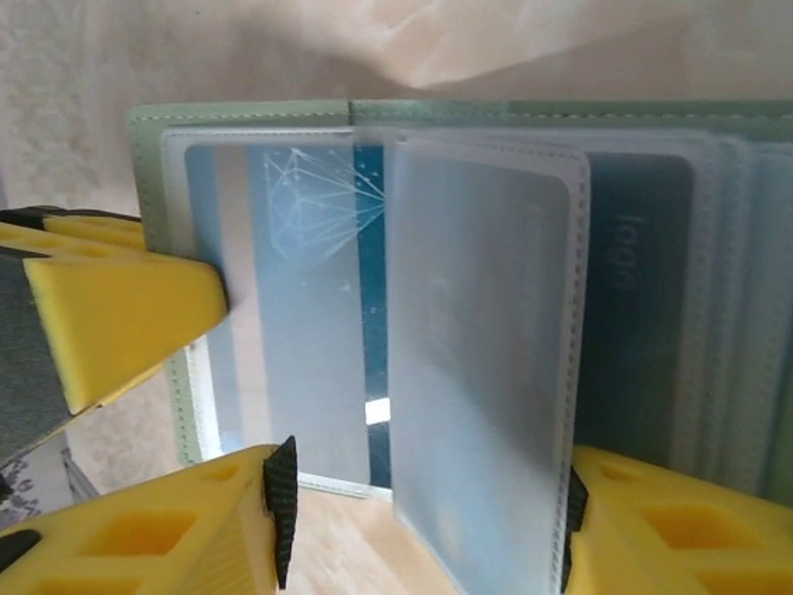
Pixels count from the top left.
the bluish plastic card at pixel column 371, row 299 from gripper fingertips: 42 millimeters
